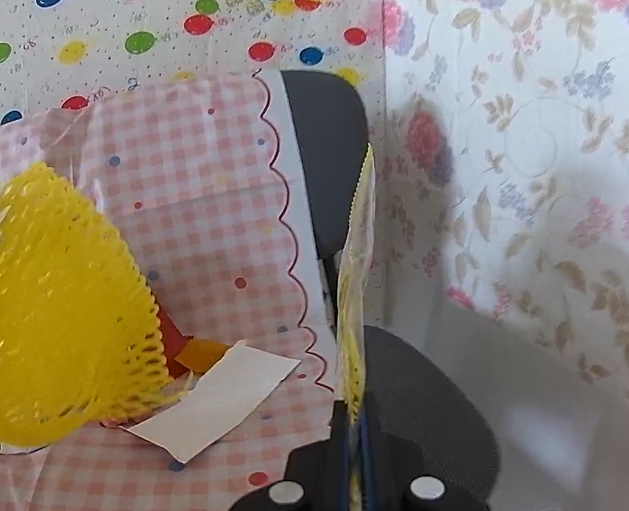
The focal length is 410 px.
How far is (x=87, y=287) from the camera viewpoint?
0.183m

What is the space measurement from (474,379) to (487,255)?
0.762 ft

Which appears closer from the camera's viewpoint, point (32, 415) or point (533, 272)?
point (32, 415)

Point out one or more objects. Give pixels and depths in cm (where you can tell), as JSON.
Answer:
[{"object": "pink checked cloth", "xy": [190, 183], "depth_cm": 50.8}, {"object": "net", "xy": [44, 322]}, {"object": "white paper slip", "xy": [216, 400], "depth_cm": 38.7}, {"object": "grey chair", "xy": [329, 130], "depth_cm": 53.4}]

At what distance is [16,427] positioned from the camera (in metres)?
0.155

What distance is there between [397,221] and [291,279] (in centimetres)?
37.8

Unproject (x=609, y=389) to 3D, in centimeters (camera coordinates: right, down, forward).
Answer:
(36.8, 15.6, 39.4)

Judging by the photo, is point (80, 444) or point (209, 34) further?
point (209, 34)

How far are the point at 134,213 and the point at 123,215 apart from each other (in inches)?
0.61

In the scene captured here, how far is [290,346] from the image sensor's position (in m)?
0.487

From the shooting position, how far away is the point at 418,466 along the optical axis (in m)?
0.085

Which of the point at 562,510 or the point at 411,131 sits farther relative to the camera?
the point at 411,131

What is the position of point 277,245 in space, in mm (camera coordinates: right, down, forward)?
(-48, -14, 535)

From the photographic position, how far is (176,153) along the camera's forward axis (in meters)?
0.506

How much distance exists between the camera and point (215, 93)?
1.710ft

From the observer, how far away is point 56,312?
171mm

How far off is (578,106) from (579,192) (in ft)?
0.354

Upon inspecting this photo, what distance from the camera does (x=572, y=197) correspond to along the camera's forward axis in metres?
0.432
